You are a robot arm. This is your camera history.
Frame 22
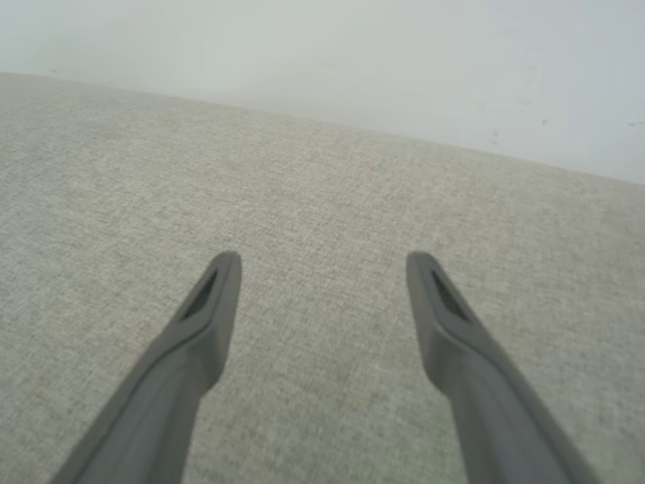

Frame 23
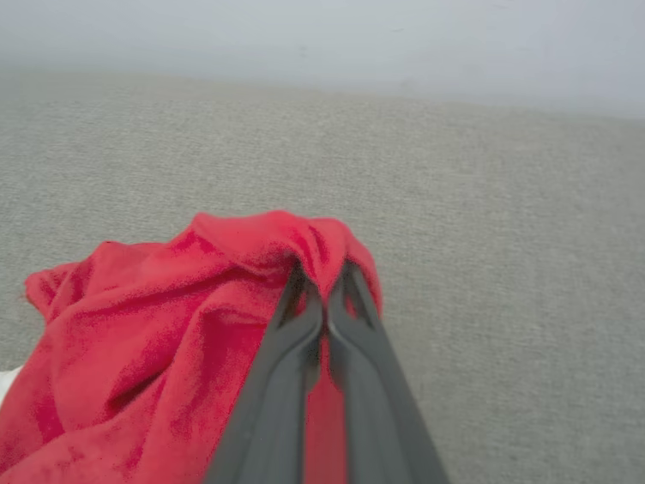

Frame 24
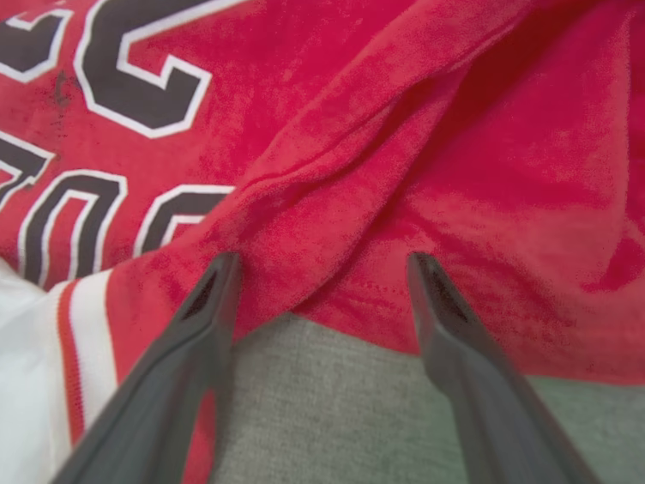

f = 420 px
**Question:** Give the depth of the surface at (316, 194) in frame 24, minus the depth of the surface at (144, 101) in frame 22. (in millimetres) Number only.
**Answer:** -206

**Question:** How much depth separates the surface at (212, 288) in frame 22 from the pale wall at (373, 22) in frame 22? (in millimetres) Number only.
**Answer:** 305

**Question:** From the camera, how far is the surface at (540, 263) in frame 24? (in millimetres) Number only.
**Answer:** 101

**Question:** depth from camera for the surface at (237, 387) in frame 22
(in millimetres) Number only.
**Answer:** 125

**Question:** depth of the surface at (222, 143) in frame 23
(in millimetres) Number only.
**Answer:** 327

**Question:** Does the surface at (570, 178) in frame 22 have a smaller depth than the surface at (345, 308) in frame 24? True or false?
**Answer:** false

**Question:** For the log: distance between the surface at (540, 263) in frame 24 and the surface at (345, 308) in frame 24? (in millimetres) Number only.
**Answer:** 51

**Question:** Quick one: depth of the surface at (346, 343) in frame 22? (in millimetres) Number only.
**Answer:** 136

